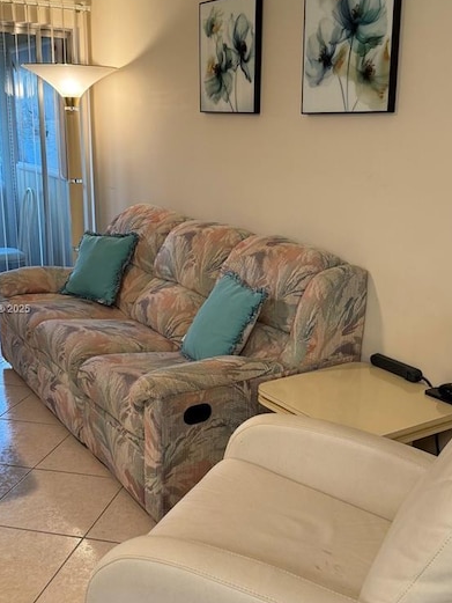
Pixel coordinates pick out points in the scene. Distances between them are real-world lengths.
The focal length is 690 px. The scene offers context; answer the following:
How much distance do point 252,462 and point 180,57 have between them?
2747 mm

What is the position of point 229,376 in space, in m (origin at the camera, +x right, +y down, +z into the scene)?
(0.01, 0.26, 2.43)

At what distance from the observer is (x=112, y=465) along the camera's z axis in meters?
2.71

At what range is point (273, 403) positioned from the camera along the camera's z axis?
2.36 m

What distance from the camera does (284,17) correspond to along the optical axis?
307 cm

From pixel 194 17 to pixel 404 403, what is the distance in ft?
8.14

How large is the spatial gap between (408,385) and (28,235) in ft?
11.4

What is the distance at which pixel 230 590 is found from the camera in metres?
1.23

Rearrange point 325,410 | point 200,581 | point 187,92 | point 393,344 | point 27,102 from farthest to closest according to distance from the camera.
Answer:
point 27,102
point 187,92
point 393,344
point 325,410
point 200,581

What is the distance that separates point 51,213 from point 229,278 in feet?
8.68

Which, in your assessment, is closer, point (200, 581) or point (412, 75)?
point (200, 581)

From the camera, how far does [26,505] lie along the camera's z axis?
8.53ft

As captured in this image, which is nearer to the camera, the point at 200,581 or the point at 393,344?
the point at 200,581

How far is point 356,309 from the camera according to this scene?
274 centimetres

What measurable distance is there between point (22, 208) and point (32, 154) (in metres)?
0.40

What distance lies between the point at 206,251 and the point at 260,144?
1.91ft

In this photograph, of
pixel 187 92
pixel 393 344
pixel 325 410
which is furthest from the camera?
pixel 187 92

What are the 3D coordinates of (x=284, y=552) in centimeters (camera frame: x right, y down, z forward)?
(13, 56, 154)

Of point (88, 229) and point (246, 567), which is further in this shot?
point (88, 229)

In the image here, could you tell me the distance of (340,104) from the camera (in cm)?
274

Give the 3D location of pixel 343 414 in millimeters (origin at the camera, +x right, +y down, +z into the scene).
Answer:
(385, 370, 2234)

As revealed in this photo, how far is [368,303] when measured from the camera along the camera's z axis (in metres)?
2.76

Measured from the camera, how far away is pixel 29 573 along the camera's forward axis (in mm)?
2196
